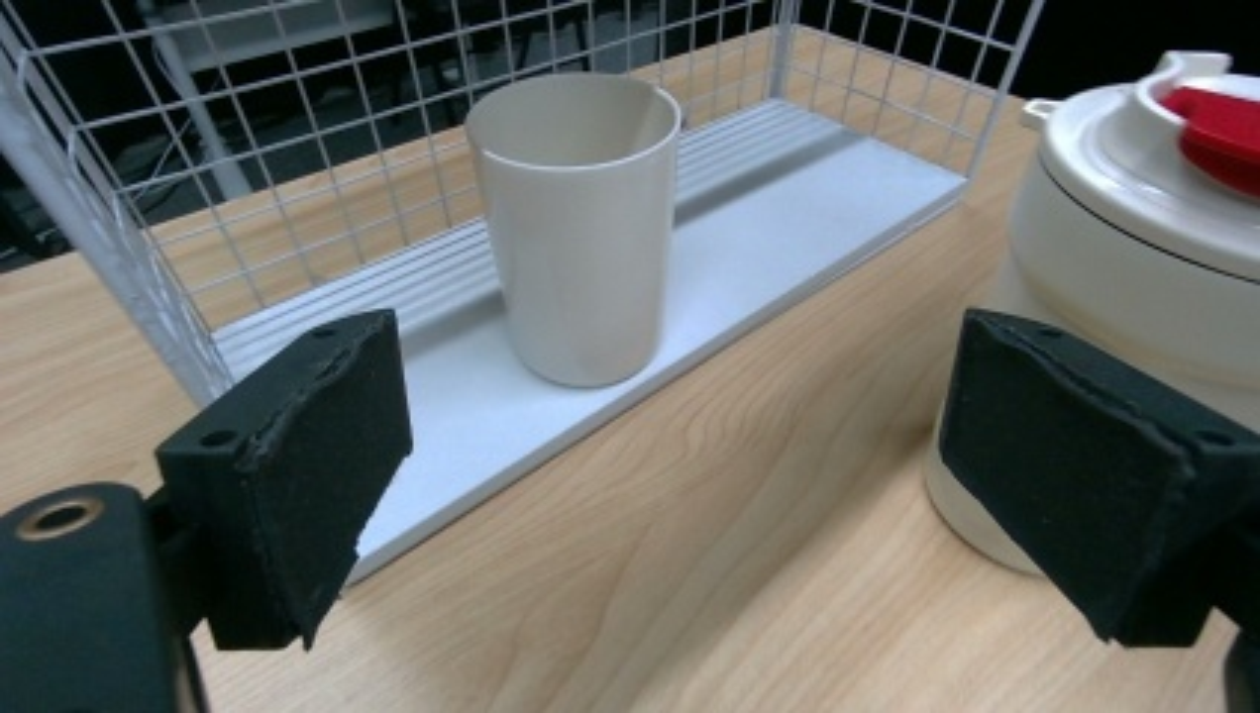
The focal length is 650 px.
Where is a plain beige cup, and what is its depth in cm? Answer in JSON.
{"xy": [577, 224], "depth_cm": 20.7}
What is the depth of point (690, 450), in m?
0.263
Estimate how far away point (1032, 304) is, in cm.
17.9
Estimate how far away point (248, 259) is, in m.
0.353
